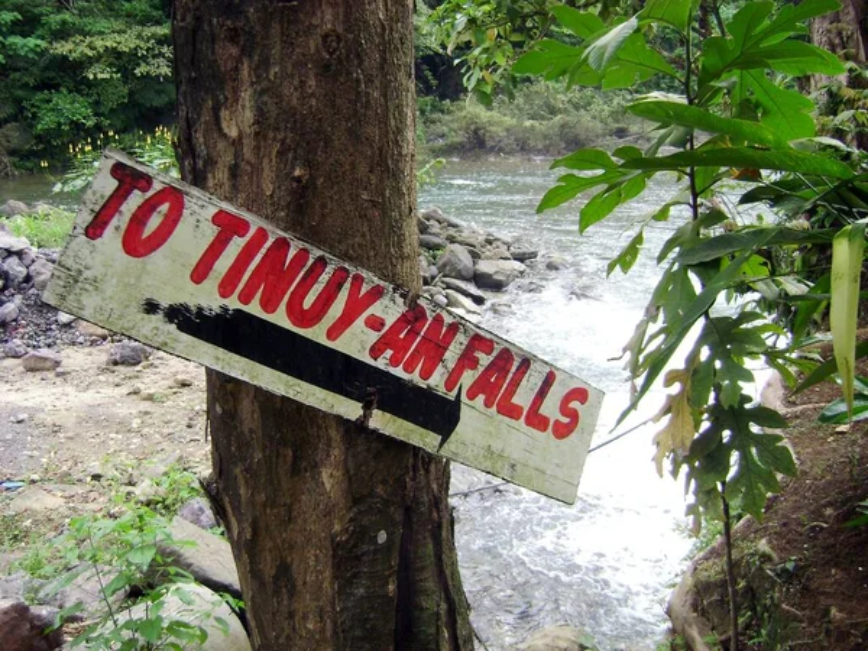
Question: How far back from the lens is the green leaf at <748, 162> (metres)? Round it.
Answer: 1.7

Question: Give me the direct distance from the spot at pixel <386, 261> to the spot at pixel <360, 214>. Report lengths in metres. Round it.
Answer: 0.1

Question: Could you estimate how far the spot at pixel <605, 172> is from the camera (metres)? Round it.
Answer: 2.1

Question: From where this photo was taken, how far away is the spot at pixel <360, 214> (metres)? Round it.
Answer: 1.8

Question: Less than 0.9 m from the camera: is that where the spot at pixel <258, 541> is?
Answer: No.

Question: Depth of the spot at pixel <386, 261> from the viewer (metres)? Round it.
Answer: 1.8

